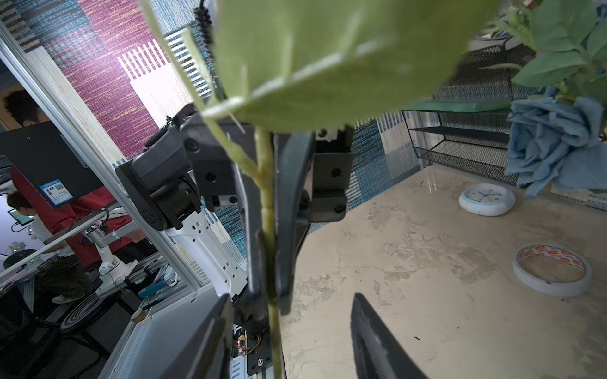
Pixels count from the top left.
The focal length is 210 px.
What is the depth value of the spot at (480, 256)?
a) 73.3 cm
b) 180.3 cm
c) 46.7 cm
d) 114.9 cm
c

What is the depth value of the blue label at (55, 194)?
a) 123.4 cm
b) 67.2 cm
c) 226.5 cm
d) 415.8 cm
b

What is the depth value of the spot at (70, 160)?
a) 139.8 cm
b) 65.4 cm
b

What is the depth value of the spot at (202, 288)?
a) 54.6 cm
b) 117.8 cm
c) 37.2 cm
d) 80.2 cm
d

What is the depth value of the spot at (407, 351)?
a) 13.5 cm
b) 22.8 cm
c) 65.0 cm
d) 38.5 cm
d

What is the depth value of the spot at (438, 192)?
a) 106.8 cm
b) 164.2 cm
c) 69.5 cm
c

